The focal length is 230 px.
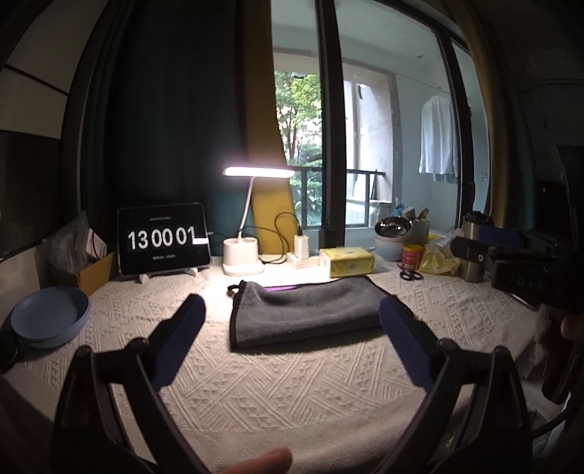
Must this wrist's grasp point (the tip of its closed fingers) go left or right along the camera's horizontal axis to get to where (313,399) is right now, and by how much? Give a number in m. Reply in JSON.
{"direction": "right", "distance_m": 0.026}

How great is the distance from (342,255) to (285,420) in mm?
418

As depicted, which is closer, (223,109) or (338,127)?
(223,109)

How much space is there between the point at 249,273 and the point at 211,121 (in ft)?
1.357

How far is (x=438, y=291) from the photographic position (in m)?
0.402

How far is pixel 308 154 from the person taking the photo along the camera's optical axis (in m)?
2.506

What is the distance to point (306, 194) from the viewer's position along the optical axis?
244.8cm

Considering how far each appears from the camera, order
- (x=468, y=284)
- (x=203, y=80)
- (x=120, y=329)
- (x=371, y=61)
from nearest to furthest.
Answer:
(x=120, y=329), (x=468, y=284), (x=203, y=80), (x=371, y=61)

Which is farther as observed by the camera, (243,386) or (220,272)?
(220,272)

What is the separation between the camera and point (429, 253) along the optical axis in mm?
506

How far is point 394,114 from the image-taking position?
2.098 m

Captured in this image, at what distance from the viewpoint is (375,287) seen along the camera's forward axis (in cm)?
42.7

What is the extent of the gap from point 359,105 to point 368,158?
74.0cm

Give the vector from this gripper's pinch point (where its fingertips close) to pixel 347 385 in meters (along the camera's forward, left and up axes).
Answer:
(0.079, -0.066, -0.138)

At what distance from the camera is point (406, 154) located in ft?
7.192

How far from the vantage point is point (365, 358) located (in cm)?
25.1

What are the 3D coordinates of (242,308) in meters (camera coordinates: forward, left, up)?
(0.346, 0.078, -0.118)

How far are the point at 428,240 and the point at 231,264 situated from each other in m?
0.593

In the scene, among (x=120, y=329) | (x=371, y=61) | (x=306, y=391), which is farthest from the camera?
(x=371, y=61)

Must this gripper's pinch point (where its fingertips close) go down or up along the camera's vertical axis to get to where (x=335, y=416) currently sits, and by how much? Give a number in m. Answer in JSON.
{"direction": "down", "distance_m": 0.147}

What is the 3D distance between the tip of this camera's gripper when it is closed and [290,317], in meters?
0.232

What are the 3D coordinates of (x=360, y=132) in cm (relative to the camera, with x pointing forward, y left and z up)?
(261.7, -92.2, 135.5)

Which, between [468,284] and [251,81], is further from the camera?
[251,81]

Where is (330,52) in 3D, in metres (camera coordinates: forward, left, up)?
(0.641, -0.158, 0.711)

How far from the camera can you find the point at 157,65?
1.390ft

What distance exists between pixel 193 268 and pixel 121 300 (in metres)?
0.212

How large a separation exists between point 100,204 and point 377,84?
9.521 feet
